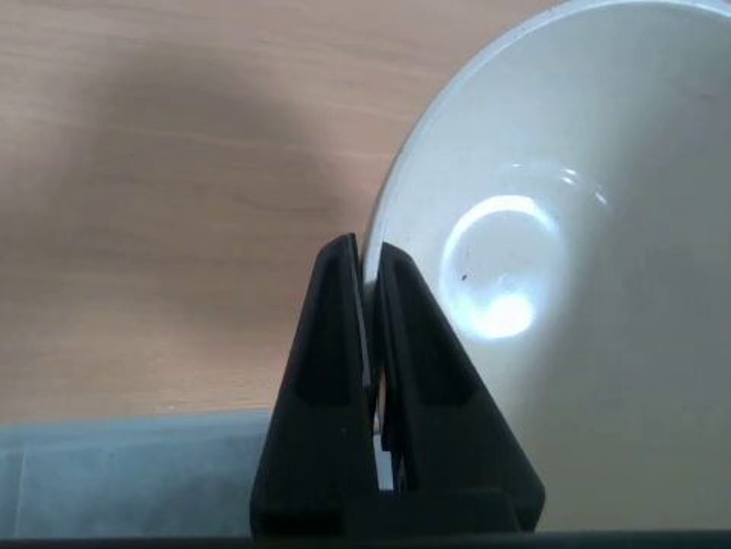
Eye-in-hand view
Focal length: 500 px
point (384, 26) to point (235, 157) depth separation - 0.078m
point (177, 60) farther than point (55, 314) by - 0.070m
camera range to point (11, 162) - 0.243m
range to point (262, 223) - 0.287m
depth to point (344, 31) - 0.356m
